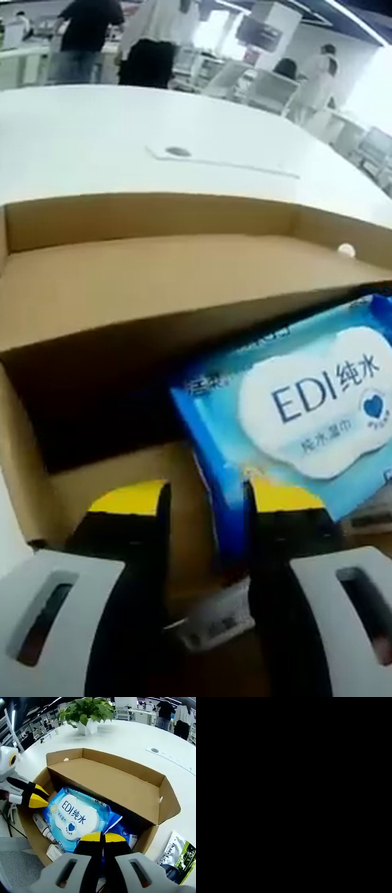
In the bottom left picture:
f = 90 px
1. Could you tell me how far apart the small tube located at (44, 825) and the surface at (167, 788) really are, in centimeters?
30.2 cm.
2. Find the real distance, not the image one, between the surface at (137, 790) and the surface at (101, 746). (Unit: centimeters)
33.2 cm.
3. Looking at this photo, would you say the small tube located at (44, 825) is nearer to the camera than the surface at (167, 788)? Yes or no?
No.
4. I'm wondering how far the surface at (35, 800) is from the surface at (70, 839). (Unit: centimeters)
11.2 cm.
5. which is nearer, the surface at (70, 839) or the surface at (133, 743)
The surface at (70, 839).
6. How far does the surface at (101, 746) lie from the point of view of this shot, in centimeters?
39.2 cm.
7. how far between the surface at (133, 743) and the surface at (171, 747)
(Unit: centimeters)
25.4 cm.
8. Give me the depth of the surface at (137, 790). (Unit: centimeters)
16.6 cm.
